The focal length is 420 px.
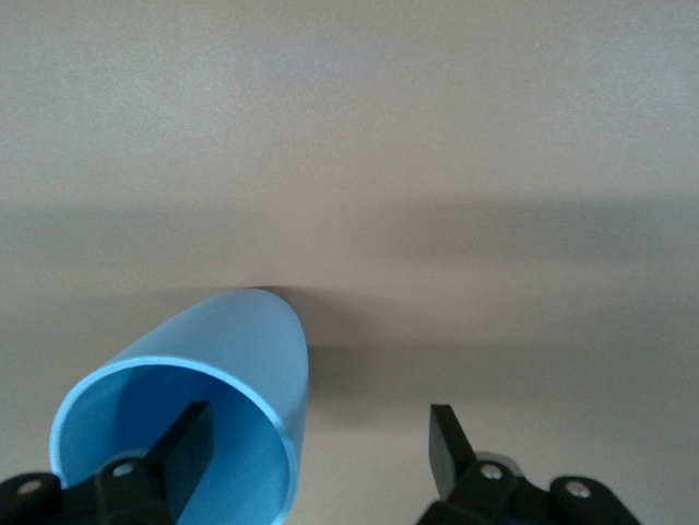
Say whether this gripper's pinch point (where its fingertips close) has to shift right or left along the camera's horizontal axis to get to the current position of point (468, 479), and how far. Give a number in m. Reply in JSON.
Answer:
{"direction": "right", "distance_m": 0.040}

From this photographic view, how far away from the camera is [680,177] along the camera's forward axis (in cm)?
19.9

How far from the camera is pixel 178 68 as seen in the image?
7.89 inches

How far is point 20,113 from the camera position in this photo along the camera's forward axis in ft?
0.691

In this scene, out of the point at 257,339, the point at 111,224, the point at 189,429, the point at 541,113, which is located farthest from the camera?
the point at 111,224

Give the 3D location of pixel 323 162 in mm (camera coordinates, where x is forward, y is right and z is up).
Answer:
(208, -14, 50)

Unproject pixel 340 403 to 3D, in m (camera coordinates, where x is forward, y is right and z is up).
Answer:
(0.242, -0.007, -0.080)

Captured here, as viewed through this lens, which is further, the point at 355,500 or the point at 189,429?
the point at 355,500

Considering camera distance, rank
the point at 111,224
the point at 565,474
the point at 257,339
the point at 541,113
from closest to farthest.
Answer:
the point at 257,339, the point at 541,113, the point at 111,224, the point at 565,474

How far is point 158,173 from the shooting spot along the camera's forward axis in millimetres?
214

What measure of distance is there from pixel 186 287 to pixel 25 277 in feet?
0.304

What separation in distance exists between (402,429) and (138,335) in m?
0.161

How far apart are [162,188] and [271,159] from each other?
0.195 ft

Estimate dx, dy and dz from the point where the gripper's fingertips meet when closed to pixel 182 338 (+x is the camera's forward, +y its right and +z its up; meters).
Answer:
(-0.025, -0.045, 0.035)

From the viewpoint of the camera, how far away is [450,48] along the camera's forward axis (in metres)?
0.191

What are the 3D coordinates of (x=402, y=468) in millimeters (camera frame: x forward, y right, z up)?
(251, 30, -122)

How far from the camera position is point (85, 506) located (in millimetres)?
101

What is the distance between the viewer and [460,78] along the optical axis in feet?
0.637

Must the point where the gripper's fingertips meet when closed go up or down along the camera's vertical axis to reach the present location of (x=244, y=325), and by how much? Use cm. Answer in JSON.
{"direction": "up", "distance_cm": 3.6}

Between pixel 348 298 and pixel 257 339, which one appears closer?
pixel 257 339

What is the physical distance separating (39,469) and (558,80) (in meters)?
0.373

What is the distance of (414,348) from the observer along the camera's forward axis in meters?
0.231

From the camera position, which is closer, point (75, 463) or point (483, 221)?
point (75, 463)

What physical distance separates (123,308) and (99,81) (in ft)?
0.388

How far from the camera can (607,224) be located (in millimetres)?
207

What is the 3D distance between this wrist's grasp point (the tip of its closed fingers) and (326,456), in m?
0.105

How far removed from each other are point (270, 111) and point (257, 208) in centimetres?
4.8
